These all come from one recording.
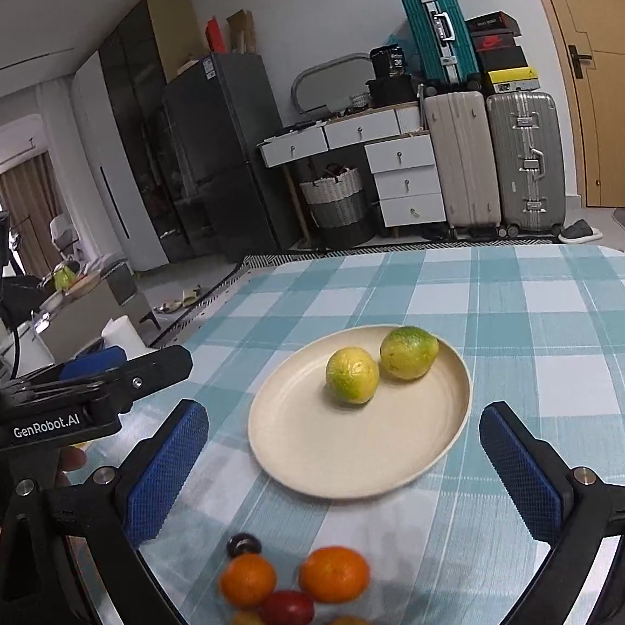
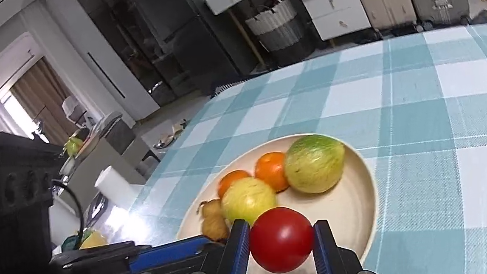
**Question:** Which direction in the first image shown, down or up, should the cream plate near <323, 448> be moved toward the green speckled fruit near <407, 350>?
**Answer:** Up

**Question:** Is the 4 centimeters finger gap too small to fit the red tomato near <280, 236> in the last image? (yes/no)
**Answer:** No

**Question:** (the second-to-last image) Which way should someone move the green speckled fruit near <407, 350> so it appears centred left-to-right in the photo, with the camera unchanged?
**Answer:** Left

